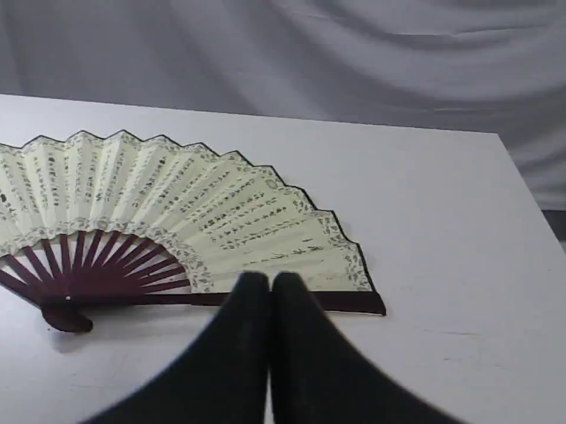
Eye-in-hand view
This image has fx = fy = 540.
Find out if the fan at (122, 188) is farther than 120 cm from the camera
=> no
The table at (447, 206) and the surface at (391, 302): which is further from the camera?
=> the table at (447, 206)
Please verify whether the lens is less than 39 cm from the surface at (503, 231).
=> no
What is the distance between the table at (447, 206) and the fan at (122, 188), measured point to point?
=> about 40.8 cm
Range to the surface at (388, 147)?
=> about 78.1 cm
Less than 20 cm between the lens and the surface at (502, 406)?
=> no
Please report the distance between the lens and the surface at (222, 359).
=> about 7.9 cm
